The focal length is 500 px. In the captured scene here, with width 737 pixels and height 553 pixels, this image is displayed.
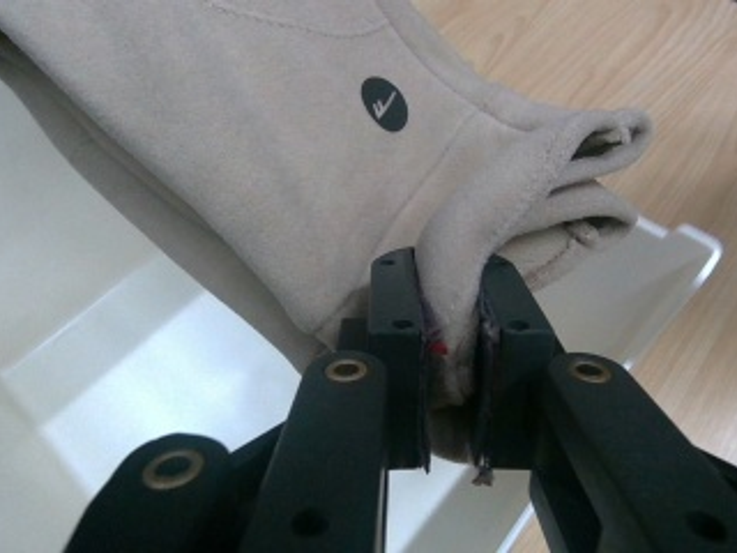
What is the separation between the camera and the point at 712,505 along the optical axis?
0.047 metres

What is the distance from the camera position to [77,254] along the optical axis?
0.305 meters

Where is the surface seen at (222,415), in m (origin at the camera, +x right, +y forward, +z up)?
(-0.081, 0.281, -0.077)

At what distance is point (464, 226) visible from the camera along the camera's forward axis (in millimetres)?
101

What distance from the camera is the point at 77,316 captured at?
32.5cm

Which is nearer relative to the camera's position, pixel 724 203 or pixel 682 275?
pixel 682 275

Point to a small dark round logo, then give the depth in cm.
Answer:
[385,104], 16.7 cm

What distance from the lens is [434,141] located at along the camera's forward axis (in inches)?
6.41

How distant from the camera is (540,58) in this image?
1.423ft

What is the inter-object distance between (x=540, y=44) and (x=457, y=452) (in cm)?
45.0

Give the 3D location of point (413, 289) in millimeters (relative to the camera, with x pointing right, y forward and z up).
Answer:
(8, 92, -2)

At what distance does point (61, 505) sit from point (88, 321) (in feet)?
0.407

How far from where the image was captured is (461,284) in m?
0.093

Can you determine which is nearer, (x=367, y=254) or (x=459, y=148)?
(x=367, y=254)

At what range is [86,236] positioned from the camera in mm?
303

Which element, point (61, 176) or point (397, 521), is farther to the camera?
point (61, 176)

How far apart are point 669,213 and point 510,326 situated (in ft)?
1.042

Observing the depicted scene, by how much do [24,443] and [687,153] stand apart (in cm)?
45.9
